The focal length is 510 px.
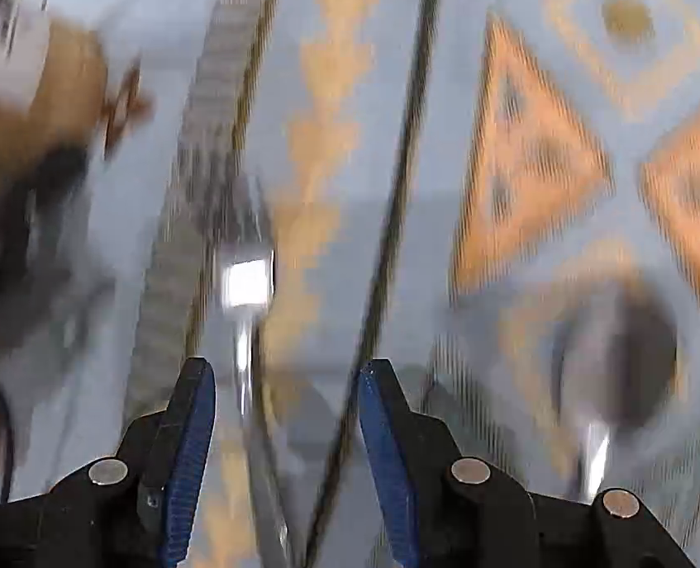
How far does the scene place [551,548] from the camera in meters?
0.07

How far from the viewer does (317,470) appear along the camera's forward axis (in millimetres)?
144

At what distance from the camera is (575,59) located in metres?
0.12

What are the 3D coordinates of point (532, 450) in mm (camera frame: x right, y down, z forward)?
(49, 44, 124)

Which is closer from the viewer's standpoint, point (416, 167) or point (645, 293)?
point (645, 293)

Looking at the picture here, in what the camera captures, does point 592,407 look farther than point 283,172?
No

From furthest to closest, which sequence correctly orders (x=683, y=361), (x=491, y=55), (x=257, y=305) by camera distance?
(x=257, y=305) → (x=491, y=55) → (x=683, y=361)

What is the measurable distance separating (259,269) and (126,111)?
0.09m

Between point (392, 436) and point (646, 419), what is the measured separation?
7.3 centimetres

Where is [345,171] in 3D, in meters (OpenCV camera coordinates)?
(-0.001, -0.033, 0.147)

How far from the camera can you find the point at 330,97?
0.15 metres

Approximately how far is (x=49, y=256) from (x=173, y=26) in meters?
0.11

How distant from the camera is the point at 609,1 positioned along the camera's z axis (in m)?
0.12

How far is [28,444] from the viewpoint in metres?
0.19

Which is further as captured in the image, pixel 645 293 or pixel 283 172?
pixel 283 172

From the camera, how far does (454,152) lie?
136 mm

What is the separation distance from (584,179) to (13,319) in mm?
239

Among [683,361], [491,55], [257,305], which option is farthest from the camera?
[257,305]

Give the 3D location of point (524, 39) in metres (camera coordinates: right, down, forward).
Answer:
(0.053, -0.069, 0.130)

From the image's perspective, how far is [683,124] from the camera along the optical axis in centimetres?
11.3

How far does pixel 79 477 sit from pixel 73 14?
9.56 inches

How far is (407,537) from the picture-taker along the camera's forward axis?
2.92 inches

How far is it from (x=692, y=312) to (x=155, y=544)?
0.427ft
